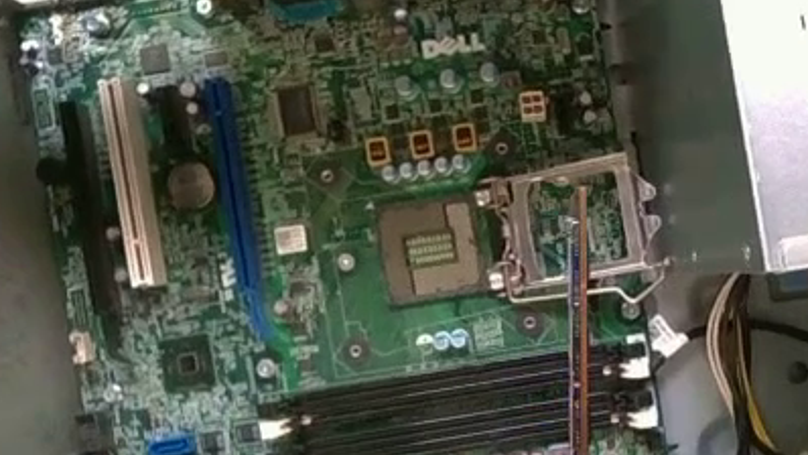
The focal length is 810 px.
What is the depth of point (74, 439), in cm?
33.5
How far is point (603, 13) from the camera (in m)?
0.347
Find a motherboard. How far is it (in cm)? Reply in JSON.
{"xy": [311, 200], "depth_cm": 34.1}
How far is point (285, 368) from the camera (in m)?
0.342
